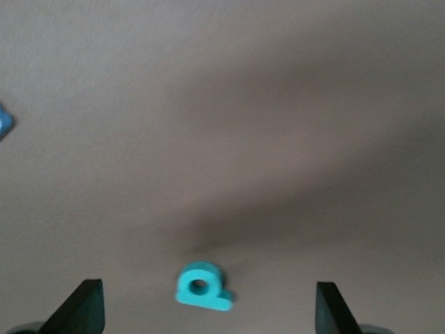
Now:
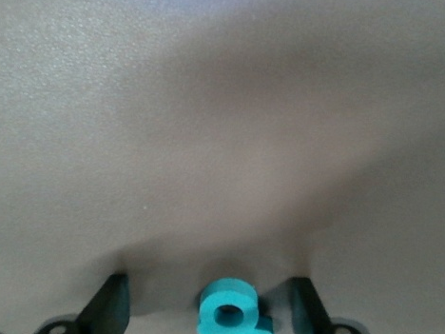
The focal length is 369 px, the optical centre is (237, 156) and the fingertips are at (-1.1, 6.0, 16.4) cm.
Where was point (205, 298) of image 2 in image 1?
[182, 274]
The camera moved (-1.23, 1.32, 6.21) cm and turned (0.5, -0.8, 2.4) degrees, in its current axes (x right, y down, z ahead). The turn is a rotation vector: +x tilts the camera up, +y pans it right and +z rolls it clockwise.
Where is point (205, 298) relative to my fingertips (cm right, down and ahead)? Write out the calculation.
In image 1: (182, 274)
Lens distortion: small
Corrected for the turn = (182, 274) rotated by (-0.5, 0.8, -2.4) degrees = (192, 279)
Parallax in y = 279 - 298 = -19 px
Pixels from centre = 279 - 156 = 123 px
Depth = (focal length × move down - pixels from centre × move ahead) / parallax = (369 × 1.32 - 123 × 6.21) / (-19) = (487.08 - 763.83) / (-19) = -276.75 / (-19) = 14.6 cm
Right of the camera = (x - centre x) × depth / focal length = (205 - 237) × 14.6 / 369 = -1.3 cm
Down from the camera = (y - centre y) × depth / focal length = (298 - 156) × 14.6 / 369 = 5.6 cm
From the fingertips = (right, down, depth) - fingertips = (-1.3, 5.6, 14.6) - (-1.1, 6.0, 16.4) = (-0.2, -0.4, -1.8) cm
Between the fingers? yes
